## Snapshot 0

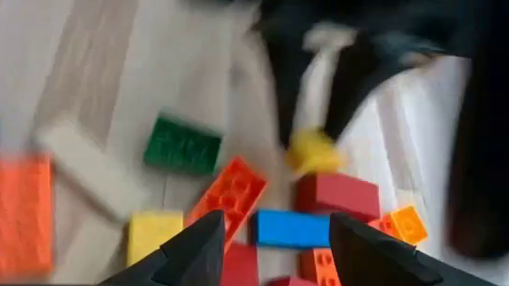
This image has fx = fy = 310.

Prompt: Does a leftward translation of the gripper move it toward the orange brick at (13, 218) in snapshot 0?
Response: yes

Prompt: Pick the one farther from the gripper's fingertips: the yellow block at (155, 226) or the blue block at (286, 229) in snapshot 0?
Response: blue block

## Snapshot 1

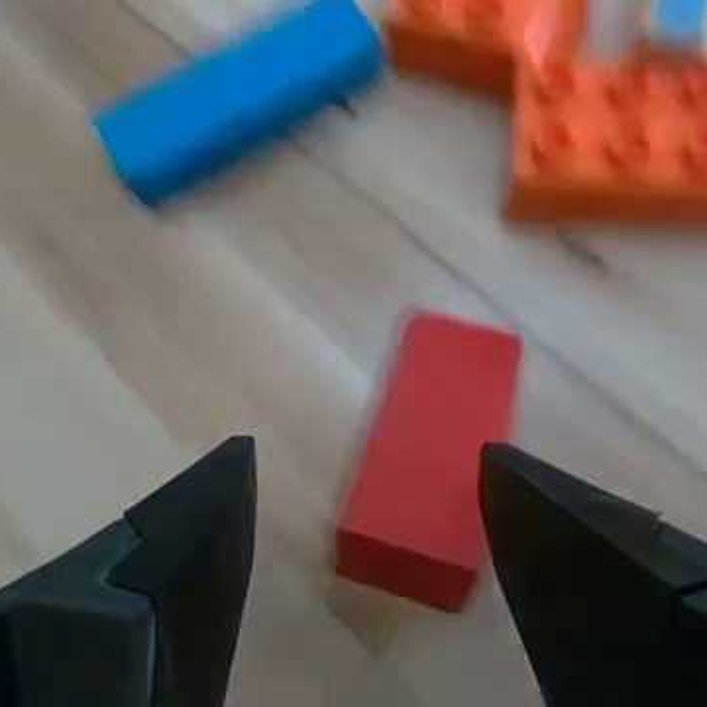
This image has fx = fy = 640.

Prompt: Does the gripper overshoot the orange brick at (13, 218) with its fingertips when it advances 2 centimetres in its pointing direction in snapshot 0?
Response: no

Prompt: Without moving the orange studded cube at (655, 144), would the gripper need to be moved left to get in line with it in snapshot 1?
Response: no

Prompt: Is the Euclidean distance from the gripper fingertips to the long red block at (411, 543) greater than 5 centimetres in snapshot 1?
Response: no

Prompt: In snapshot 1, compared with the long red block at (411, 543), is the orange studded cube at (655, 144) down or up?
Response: up

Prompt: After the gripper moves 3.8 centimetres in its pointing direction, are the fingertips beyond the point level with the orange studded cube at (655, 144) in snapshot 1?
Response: no

